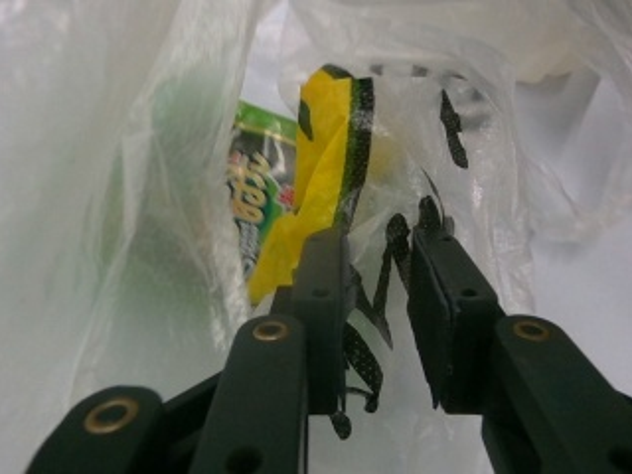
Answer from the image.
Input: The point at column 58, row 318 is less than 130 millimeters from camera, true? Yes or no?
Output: No
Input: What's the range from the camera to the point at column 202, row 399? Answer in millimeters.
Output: 69 millimeters.
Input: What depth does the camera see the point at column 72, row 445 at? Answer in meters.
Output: About 0.052 meters from the camera.
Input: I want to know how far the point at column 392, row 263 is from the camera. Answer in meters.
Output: Around 0.103 meters.
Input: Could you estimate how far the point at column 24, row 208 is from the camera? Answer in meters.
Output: Approximately 0.196 meters.
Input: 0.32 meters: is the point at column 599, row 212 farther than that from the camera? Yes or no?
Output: No
